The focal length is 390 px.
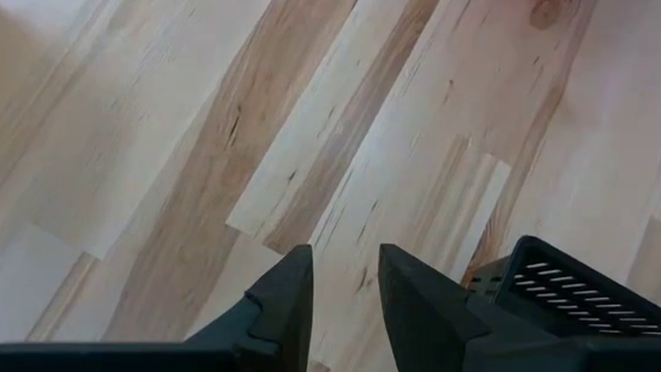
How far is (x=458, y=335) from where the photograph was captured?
0.061 meters

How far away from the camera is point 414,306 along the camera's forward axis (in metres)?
0.078

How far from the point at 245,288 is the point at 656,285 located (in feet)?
0.816

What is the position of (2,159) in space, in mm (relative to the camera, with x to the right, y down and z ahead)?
(-170, -14, 193)

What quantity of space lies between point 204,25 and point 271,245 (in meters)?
0.132

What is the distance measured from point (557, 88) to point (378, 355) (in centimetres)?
20.0

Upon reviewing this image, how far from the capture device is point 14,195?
19.1 cm

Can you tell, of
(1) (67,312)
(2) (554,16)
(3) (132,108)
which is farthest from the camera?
(2) (554,16)

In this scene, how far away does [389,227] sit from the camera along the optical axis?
0.221 meters

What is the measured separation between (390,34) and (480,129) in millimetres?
80

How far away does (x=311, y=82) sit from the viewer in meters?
0.228

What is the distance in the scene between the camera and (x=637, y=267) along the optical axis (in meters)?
0.243

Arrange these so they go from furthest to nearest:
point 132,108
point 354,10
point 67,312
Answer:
point 354,10 > point 132,108 > point 67,312

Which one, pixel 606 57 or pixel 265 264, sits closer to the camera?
pixel 265 264

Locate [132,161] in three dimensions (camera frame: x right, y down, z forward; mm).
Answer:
(-106, -13, 204)

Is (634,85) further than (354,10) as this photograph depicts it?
Yes

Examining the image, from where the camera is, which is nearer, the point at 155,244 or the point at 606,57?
the point at 155,244

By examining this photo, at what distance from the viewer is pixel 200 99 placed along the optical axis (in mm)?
215

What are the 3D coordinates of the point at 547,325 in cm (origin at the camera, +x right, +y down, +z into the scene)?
(12.5, 8.1, 22.5)

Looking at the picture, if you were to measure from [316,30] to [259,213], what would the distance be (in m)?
0.114

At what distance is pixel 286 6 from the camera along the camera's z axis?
9.17 inches

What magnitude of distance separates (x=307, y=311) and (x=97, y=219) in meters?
0.159

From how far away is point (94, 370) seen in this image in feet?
0.111
